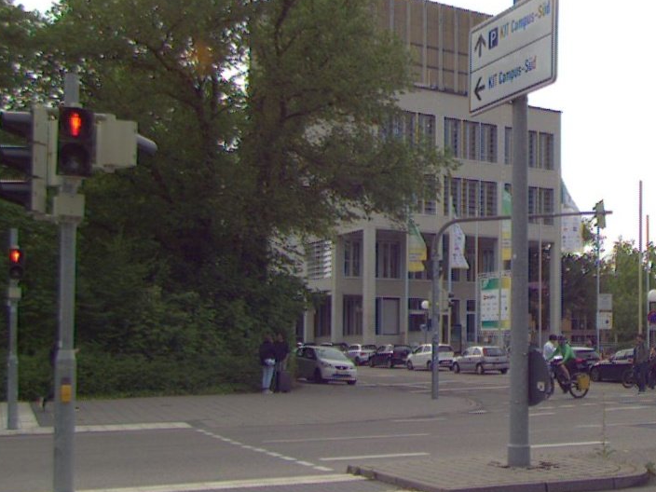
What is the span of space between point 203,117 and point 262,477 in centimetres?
2360

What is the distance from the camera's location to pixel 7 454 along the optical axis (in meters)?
12.0

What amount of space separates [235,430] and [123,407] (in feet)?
17.1

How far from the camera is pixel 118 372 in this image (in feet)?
79.6

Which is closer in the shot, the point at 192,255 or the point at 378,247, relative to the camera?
the point at 192,255

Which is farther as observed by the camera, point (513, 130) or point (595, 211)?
point (595, 211)

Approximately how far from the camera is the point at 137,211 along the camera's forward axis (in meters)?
31.5

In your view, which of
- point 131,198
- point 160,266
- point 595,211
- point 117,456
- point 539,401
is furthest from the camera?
point 131,198

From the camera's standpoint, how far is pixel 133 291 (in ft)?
84.2

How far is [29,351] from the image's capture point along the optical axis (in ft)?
78.1

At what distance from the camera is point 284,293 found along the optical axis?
32966 mm

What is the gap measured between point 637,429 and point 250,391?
12.3m

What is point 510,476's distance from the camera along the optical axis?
806 centimetres

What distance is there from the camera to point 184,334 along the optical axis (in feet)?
91.0

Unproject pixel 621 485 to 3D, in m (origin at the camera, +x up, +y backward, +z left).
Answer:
(-2.08, -7.90, -2.65)

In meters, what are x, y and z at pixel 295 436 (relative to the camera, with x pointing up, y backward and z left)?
(-2.73, -13.80, 0.45)

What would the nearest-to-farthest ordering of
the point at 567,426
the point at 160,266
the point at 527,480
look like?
the point at 527,480 < the point at 567,426 < the point at 160,266

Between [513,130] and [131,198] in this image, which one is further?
[131,198]

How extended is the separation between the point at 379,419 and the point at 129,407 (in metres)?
5.65

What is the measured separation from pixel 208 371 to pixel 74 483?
17.7 metres

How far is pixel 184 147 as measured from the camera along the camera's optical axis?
36.3 metres

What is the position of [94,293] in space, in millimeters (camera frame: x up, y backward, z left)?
(-1256, -25788, 6048)

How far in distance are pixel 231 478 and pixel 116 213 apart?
976 inches
